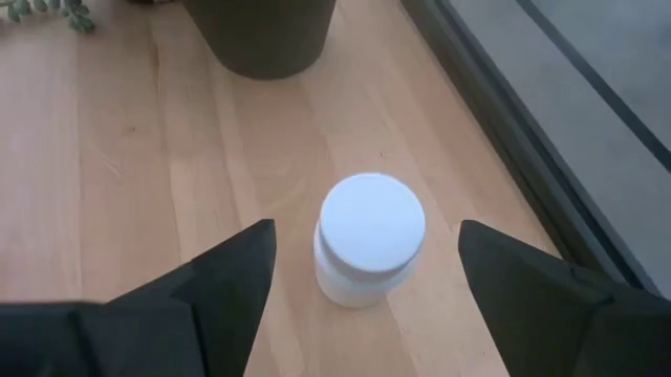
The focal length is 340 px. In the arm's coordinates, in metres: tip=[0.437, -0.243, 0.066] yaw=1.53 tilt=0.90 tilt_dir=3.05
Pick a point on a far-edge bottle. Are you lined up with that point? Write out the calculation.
Far-edge bottle: pixel (369, 240)
Spot straight below the gripper: (366, 248)
Gap right in the image ~ 0.001 m
Gap up in the image ~ 0.003 m
Image right, in the arm's axes = (cos(yaw), sin(yaw)) = (cos(1.53), sin(1.53)) = (0.041, 0.999)
Image up, in the arm's axes = (-sin(yaw), cos(yaw)) = (-0.999, 0.041)
Move = gap right * image right + gap up * image up = 0.001 * (0.041, 0.999) + 0.003 * (-0.999, 0.041) = (-0.003, 0.001) m
Goal = tip + move = (0.437, -0.243) + (-0.003, 0.001) = (0.434, -0.242) m
Length of the move = sqrt((-0.003)**2 + 0.001**2) = 0.003 m
Lined up (within 0.02 m)? 0.003 < 0.02, so yes
